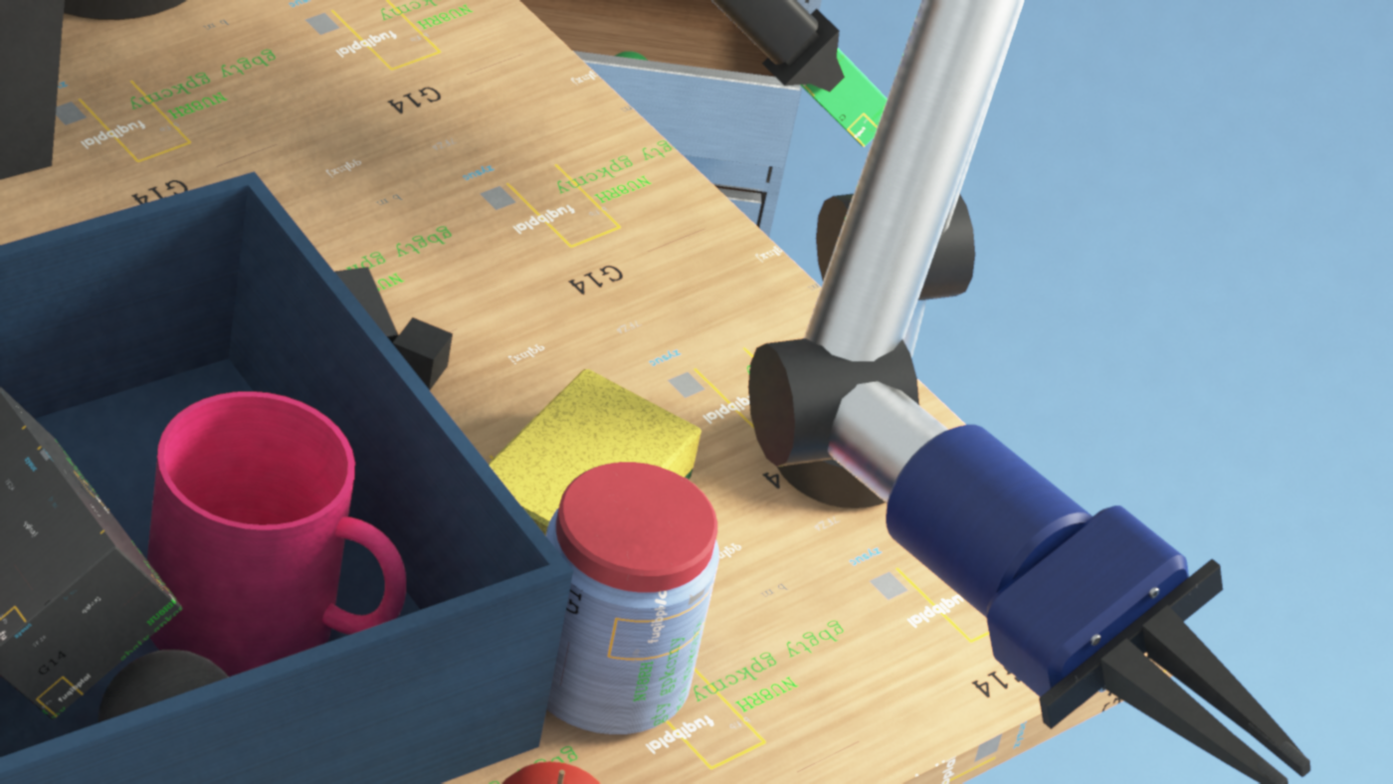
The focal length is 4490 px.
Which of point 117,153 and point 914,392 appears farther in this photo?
point 117,153

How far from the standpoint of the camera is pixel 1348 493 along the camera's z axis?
3709 mm

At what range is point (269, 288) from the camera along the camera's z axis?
2215 millimetres

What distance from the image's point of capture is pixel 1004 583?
1931 mm

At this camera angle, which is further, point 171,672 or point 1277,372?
point 1277,372

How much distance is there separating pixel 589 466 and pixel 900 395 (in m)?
0.256

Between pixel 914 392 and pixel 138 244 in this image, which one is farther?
pixel 138 244

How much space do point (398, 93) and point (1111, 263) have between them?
1513mm

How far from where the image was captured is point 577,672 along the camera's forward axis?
6.908ft

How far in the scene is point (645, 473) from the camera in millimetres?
2107

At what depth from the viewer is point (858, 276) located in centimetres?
201.3

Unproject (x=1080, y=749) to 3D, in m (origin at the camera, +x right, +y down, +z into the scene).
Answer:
(0.295, 0.275, 3.449)

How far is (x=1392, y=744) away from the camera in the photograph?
11.501 feet

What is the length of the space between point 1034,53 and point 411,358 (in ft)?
6.153

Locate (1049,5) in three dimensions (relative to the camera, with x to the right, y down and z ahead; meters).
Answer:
(0.325, -0.356, 4.132)

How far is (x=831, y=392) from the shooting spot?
2.004m

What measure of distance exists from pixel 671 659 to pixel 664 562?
0.061 metres

